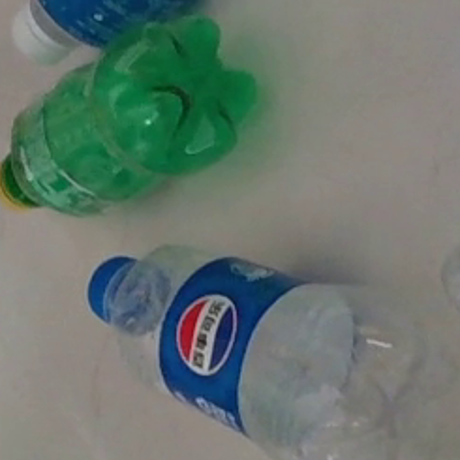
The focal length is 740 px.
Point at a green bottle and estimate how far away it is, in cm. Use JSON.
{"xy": [132, 130], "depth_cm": 27.1}
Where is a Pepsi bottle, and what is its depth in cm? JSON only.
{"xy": [256, 363], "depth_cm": 22.4}
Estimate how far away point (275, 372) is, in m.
0.22
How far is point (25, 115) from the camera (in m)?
0.32
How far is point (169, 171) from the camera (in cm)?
28.8
